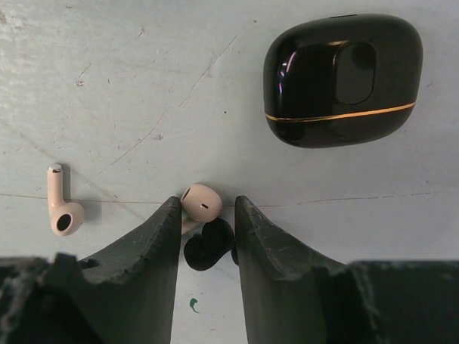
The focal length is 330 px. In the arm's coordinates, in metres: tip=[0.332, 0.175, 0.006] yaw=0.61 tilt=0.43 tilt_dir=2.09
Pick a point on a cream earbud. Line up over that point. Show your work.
Cream earbud: pixel (201, 202)
Going straight down, the gripper lands at: (206, 202)
Error right in the picture ≈ -0.002 m
Error up in the picture ≈ 0.004 m
Picture right, in the arm's axes = (cos(yaw), sin(yaw)) = (cos(0.61), sin(0.61)) = (0.820, 0.573)
Picture up, in the arm's axes = (-sin(yaw), cos(yaw)) = (-0.573, 0.820)
Move = error right × picture right + error up × picture up = -0.002 × (0.820, 0.573) + 0.004 × (-0.573, 0.820) = (-0.004, 0.002) m
Goal = tip + move = (0.332, 0.175) + (-0.004, 0.002) = (0.328, 0.177) m
Length of the move = √((-0.004)² + 0.002²) = 0.004 m
Lined up to begin with (within 0.02 m)? 0.004 < 0.02, so yes
